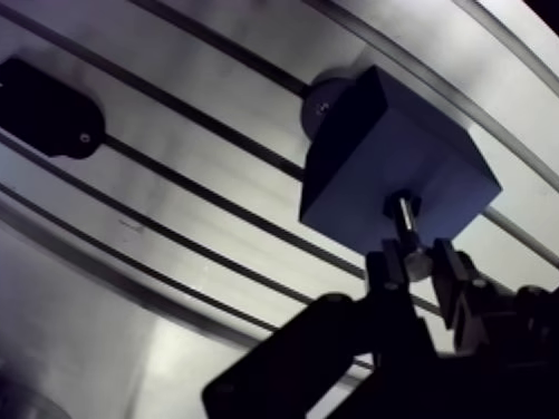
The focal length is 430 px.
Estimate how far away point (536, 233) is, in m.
0.31
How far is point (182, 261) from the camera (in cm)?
32.4
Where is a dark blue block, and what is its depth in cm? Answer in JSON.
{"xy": [391, 147], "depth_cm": 19.0}
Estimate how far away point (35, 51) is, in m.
0.22
